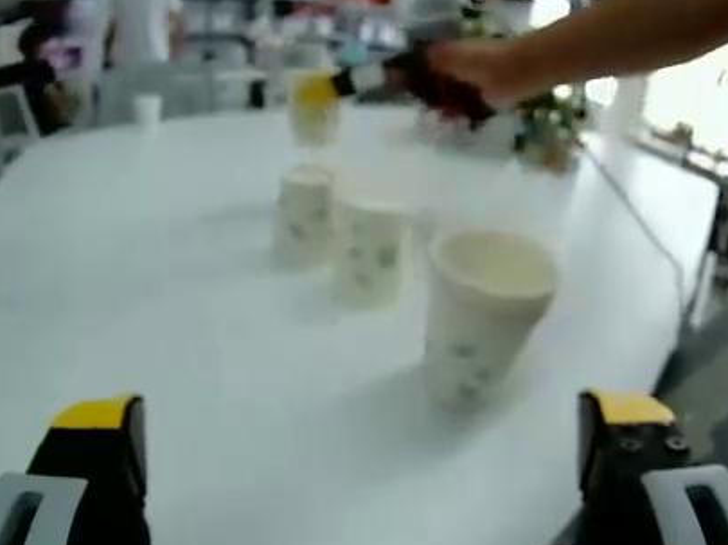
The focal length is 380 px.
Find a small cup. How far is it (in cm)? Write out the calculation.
Pixel: (371, 247)
Endpoints: (334, 250), (406, 254)
Span in the image = sqrt((406 - 334)**2 + (254 - 250)**2) = 72 px
Actual span ~ 6.0 cm
Depth = focal length * actual span / span in the image = 380 * 6.0 / 72 = 31.7 cm
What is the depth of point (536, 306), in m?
0.17
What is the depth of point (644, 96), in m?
3.83
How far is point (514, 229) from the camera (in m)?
0.49
